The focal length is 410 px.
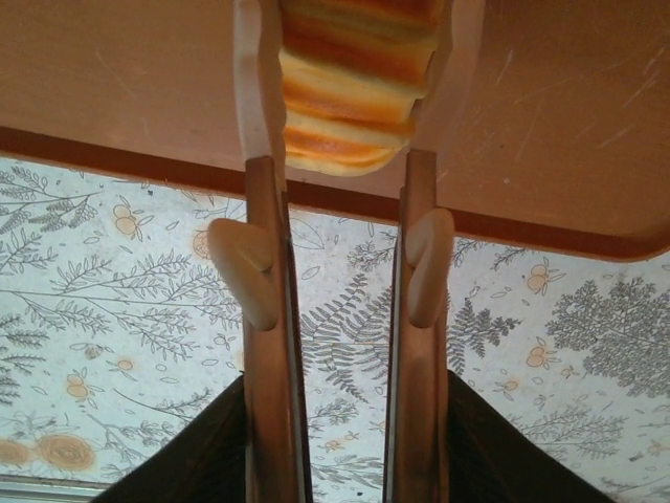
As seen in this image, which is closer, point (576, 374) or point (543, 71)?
point (543, 71)

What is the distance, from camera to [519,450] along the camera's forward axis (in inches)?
2.32

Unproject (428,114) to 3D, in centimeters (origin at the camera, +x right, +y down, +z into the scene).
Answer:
(2.1, -3.3, 9.5)

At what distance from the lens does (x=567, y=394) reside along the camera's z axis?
0.27 m

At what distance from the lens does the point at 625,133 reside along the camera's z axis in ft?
0.62

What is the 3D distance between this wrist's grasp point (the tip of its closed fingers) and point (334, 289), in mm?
135

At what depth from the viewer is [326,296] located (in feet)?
0.76

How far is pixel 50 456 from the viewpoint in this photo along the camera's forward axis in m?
0.29

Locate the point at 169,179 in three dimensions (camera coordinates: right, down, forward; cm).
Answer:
(-7.7, -3.5, 18.6)

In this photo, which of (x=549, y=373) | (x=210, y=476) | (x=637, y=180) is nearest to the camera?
(x=210, y=476)

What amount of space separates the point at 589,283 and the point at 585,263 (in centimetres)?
1.4

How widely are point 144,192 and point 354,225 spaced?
4.19 inches

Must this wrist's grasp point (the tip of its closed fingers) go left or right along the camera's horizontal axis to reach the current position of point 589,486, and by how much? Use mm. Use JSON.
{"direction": "right", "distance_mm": 30}

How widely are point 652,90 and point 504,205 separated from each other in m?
0.08

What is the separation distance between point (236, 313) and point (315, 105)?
13.8cm

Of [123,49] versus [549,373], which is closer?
[123,49]

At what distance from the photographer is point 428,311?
0.253ft

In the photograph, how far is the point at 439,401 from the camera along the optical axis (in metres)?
0.07

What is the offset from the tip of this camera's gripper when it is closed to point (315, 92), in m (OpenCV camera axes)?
(-0.009, -0.088, 0.044)

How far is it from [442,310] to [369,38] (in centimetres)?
9.4

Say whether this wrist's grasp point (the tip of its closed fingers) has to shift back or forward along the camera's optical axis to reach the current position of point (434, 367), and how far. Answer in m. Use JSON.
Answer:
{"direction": "back", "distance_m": 0.020}

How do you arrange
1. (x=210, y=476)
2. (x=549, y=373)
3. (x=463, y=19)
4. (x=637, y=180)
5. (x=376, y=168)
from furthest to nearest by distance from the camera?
(x=549, y=373), (x=637, y=180), (x=376, y=168), (x=463, y=19), (x=210, y=476)

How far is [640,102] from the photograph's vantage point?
18.2 cm

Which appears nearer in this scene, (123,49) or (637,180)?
(123,49)

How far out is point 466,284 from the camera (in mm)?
230

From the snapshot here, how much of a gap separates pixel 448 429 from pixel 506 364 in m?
0.20

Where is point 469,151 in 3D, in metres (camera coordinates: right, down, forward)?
(0.063, -0.049, 0.192)
